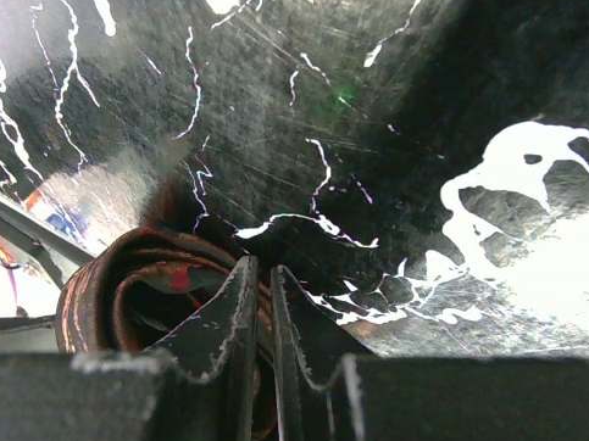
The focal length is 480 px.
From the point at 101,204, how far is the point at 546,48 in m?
0.170

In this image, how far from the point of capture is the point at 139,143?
0.133 meters

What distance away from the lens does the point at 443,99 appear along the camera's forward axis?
0.240 ft

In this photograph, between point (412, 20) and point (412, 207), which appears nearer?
point (412, 20)

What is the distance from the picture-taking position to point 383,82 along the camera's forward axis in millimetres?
76

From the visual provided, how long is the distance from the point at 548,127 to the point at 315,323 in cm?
5.3

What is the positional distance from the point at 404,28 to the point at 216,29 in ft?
0.116

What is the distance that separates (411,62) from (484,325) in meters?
0.071

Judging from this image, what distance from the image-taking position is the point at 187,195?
143 millimetres

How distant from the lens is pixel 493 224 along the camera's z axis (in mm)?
88

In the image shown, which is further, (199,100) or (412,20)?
(199,100)

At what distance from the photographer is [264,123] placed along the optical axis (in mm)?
99

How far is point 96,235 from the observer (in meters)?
0.228

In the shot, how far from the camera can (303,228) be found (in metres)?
0.123

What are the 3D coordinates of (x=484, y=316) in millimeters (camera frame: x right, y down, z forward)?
(44, 22, 112)

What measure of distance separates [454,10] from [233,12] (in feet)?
0.122

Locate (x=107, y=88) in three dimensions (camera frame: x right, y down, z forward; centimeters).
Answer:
(-4.8, -3.4, 12.0)

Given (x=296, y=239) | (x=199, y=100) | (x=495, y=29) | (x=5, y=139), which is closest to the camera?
(x=495, y=29)

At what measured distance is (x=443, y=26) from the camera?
0.064 metres

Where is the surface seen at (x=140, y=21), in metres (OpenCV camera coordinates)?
(-0.031, -0.040, 0.093)

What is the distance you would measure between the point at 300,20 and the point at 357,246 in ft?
0.192

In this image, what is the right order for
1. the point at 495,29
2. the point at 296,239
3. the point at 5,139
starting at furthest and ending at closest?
the point at 5,139 > the point at 296,239 > the point at 495,29
